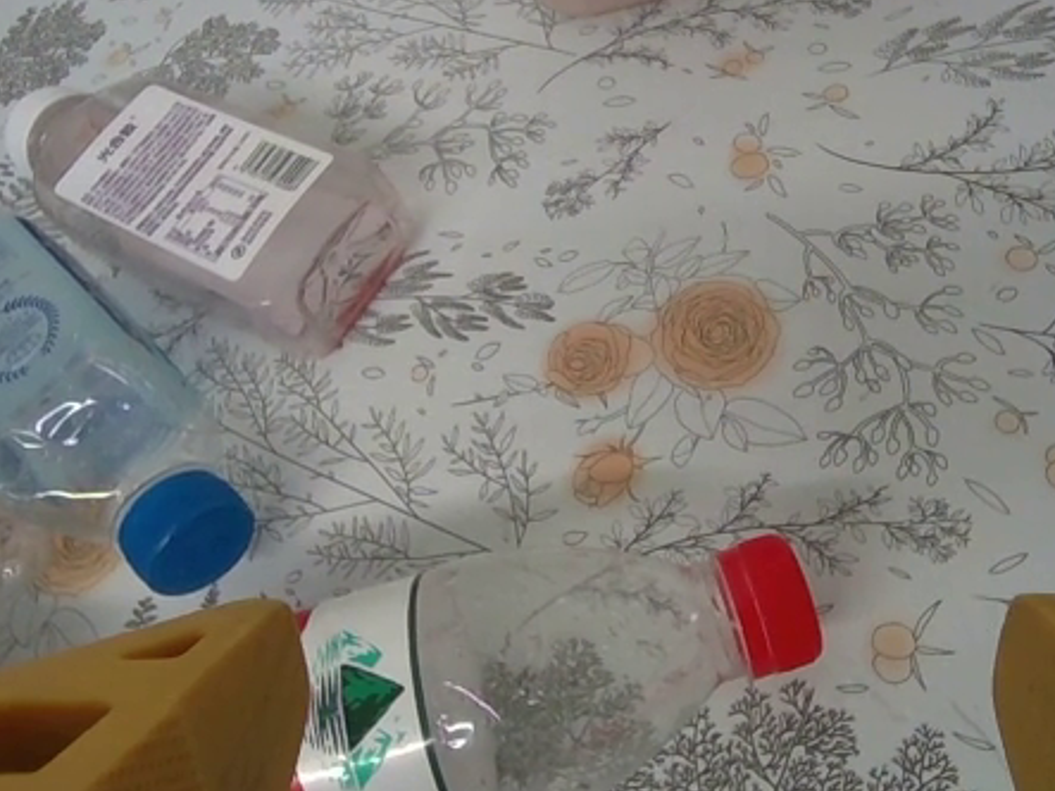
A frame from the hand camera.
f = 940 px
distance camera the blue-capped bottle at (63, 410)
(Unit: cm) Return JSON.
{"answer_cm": 26.3}
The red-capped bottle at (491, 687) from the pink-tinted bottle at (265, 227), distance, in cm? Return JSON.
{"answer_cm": 16.4}
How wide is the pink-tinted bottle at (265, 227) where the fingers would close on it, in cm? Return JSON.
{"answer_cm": 6.5}
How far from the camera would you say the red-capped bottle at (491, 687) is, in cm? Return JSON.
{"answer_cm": 20.8}
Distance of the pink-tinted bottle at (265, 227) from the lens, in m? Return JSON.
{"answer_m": 0.295}
